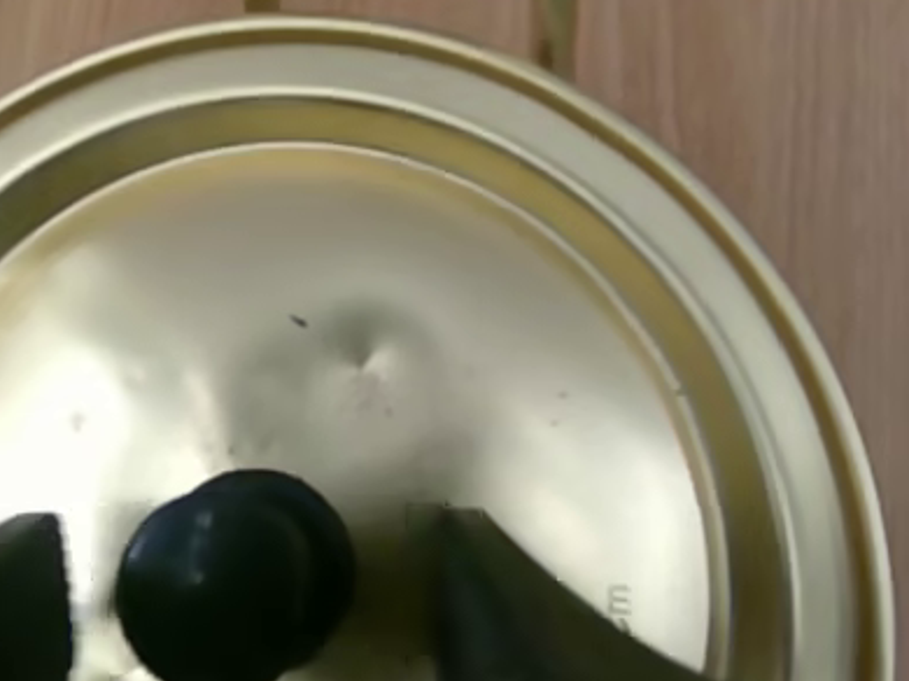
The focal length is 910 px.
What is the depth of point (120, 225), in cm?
13.9
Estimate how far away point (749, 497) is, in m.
0.12
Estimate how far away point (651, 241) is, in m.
0.12
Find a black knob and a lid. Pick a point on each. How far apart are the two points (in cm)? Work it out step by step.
Black knob: at (236, 574), depth ≈ 10.9 cm
Lid: at (362, 260), depth ≈ 13.4 cm
Gap across the image ≈ 4.2 cm
Depth gap = 13.4 − 10.9 = 2.5 cm
Distance = √(gap across the image² + depth gap²) = √(4.2² + 2.5²) = 4.9 cm
